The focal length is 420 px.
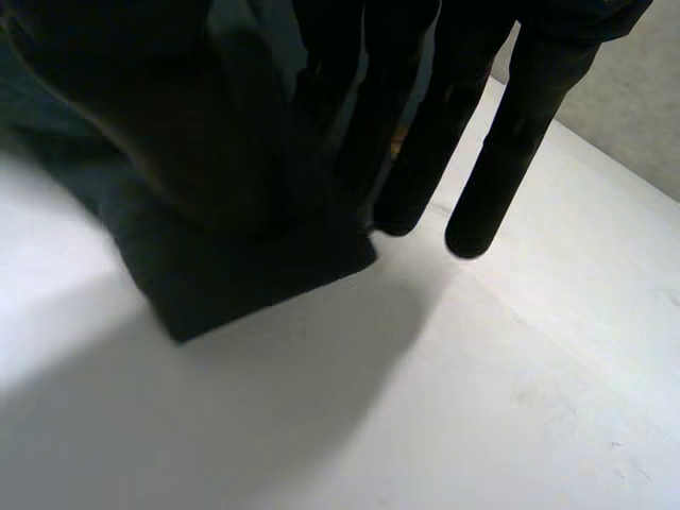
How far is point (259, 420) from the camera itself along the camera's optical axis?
11.7 cm

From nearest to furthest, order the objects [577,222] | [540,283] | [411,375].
[411,375] → [540,283] → [577,222]

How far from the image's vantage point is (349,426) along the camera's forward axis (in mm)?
127

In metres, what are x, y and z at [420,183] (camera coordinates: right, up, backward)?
(0.027, 0.022, -0.133)

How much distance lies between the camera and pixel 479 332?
18.4 cm

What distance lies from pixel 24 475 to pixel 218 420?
0.042 meters

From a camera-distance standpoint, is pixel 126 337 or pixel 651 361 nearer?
pixel 126 337

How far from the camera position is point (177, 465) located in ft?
0.325

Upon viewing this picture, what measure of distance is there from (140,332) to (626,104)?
696 mm

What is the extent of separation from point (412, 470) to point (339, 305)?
0.202ft

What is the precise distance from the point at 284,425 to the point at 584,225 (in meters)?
0.315

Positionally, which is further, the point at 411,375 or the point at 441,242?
the point at 441,242

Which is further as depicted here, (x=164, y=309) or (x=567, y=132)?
(x=567, y=132)

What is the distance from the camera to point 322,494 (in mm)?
109

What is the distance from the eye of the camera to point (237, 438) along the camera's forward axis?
110mm

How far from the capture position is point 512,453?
14.4 cm

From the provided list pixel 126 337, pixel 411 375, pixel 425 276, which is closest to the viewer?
pixel 126 337

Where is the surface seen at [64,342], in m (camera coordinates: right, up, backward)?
(-0.071, -0.024, -0.109)

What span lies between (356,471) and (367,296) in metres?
0.069

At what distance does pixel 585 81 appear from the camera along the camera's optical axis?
1.960 feet

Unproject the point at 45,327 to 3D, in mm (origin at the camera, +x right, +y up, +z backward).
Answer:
(-78, -20, -111)

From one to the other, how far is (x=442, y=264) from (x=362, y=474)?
0.118m

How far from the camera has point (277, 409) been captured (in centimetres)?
12.2
